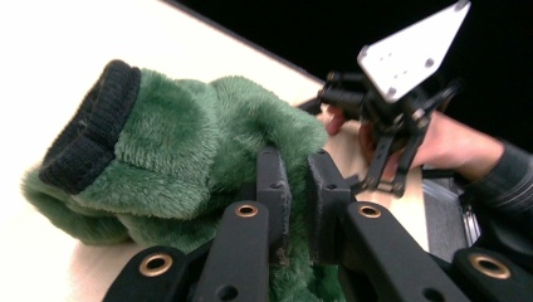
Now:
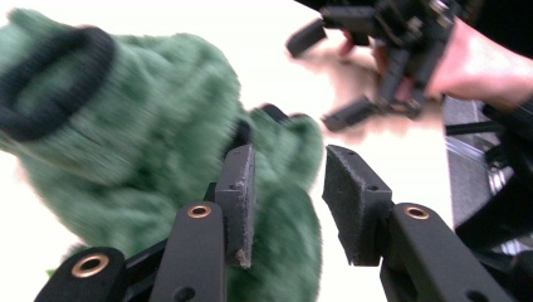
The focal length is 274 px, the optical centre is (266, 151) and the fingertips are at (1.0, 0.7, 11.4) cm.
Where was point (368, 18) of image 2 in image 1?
[358, 103]
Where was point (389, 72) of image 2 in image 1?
[377, 156]
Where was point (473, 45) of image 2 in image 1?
[444, 129]
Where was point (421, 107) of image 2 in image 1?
[404, 187]
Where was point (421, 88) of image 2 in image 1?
[404, 172]
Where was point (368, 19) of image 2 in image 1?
[358, 104]
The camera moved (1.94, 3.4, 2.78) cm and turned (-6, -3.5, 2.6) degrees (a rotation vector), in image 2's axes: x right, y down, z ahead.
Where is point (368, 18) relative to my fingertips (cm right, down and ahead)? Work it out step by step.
Same point in image 1: (358, 103)
Lens distortion: small
With the camera's turn undone = (358, 103) rotated by (6, 3.5, -2.6) degrees = (377, 67)
Shift in y = 67 - 18 = 49 px
Pixels from centre = 67 - 151 = -84 px
Depth = (focal length · move down - pixels from centre · move ahead) / shift = (274 · 3.4 - (-84) · 2.78) / 49 = (931.6 - (-233.52)) / 49 = 1165.12 / 49 = 23.8 cm
Right of the camera = (x - centre x) · depth / focal length = (368 - 266) · 23.8 / 274 = 8.9 cm
Down from the camera = (y - centre y) · depth / focal length = (18 - 151) · 23.8 / 274 = -11.6 cm
Offset = (right, down, depth) - fingertips = (8.9, -11.6, 23.8) - (1.0, 0.7, 11.4) = (7.9, -12.3, 12.4) cm
Between the fingers? no
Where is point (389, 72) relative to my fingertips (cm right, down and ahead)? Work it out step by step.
Same point in image 1: (377, 156)
Lens distortion: small
With the camera's turn undone = (377, 156) rotated by (6, 3.5, -2.6) degrees = (397, 121)
Shift in y = 121 - 72 = 49 px
Pixels from centre = 121 - 151 = -30 px
Depth = (focal length · move down - pixels from centre · move ahead) / shift = (274 · 3.4 - (-30) · 2.78) / 49 = (931.6 - (-83.4)) / 49 = 1015 / 49 = 20.7 cm
Right of the camera = (x - centre x) · depth / focal length = (389 - 266) · 20.7 / 274 = 9.3 cm
Down from the camera = (y - centre y) · depth / focal length = (72 - 151) · 20.7 / 274 = -6.0 cm
Offset = (right, down, depth) - fingertips = (9.3, -6.0, 20.7) - (1.0, 0.7, 11.4) = (8.3, -6.7, 9.3) cm
Between the fingers? no
